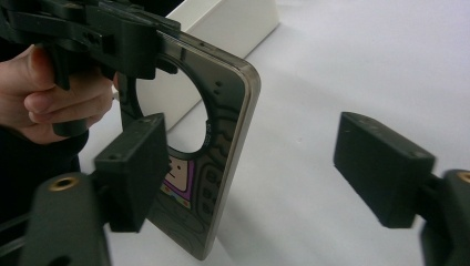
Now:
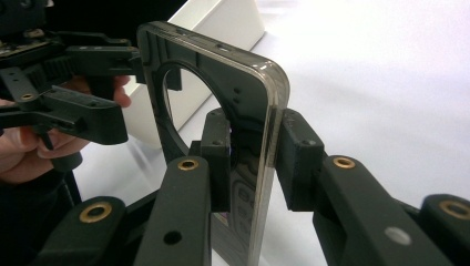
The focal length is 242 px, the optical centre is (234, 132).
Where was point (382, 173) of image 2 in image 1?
hidden
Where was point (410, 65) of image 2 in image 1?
[429, 62]
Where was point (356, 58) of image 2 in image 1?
[373, 52]
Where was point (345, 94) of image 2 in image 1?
[360, 87]
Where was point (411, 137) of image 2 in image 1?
[428, 132]
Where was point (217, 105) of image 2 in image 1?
hidden
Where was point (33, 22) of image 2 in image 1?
out of view
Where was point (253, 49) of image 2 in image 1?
[266, 38]
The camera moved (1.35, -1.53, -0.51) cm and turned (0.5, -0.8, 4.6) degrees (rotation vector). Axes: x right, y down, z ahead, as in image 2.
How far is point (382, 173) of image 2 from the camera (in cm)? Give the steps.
In image 1: hidden, so can't triangulate
Depth ≈ 19.2 cm
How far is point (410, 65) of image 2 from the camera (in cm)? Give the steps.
In image 1: (429, 62)
Lens distortion: small
With the camera's turn undone = (429, 62) rotated by (-0.5, 0.8, -4.6) degrees = (428, 48)
Disparity in x = 428 − 410 = 18 px
Pixels from centre = 428 − 234 = 194 px
Depth = (focal length × move right − pixels from centre × move ahead) ÷ disparity = (242 × 1.35 − 194 × (-0.51)) ÷ 18 = (326.7 − (-98.94)) ÷ 18 = 425.64 ÷ 18 = 23.6 cm
